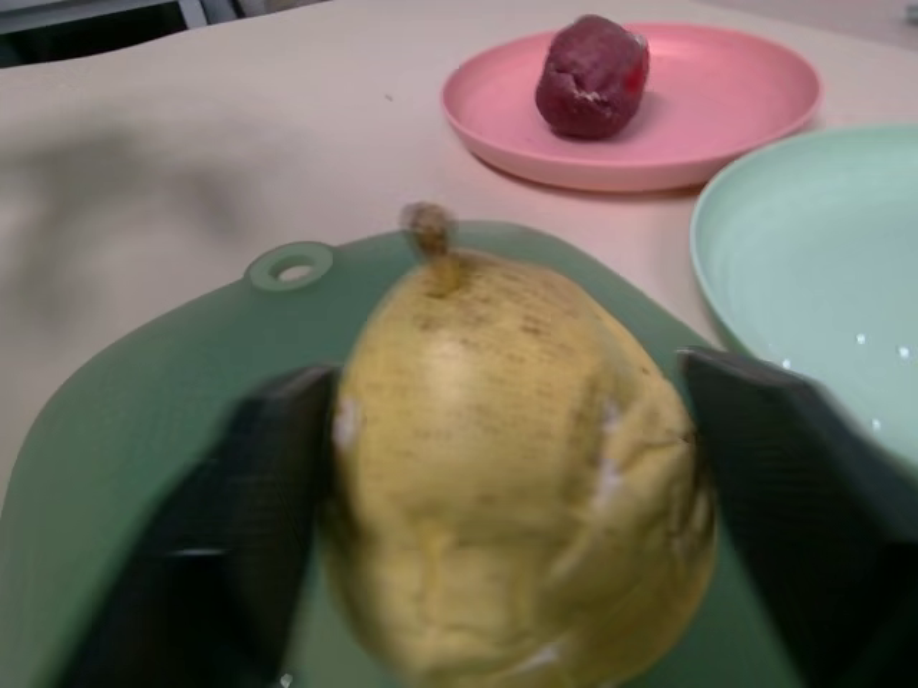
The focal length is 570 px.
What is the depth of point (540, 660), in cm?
6.9
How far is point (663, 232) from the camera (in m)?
0.237
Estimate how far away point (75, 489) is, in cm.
16.6
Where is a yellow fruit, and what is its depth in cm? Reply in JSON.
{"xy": [517, 459], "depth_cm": 6.9}
